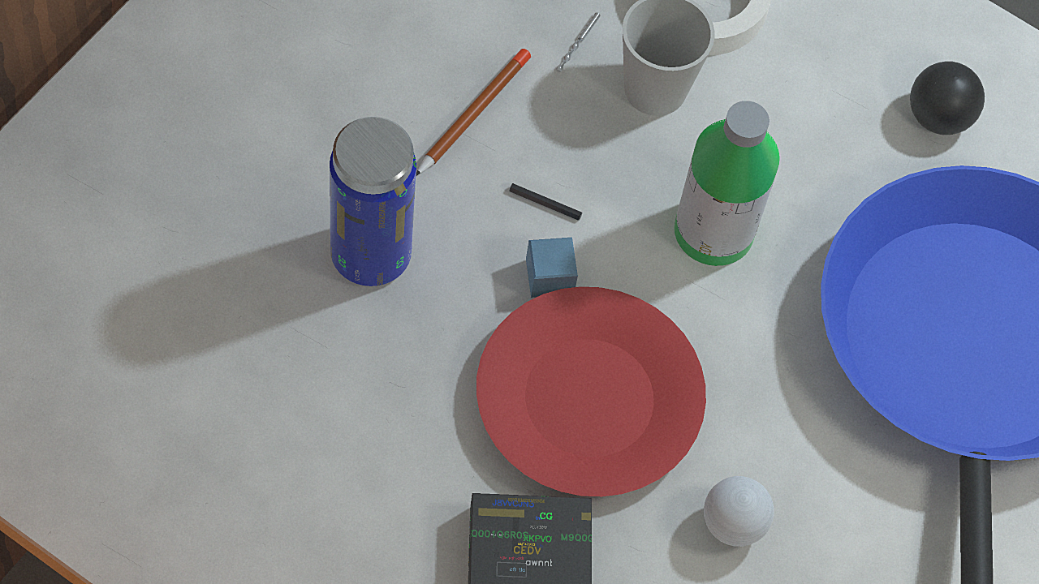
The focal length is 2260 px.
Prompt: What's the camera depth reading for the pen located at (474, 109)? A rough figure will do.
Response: 6 feet

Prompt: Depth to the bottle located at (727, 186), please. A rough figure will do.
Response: 5 feet

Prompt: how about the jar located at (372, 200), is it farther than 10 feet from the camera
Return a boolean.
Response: false

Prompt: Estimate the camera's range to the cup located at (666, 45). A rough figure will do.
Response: 6 feet

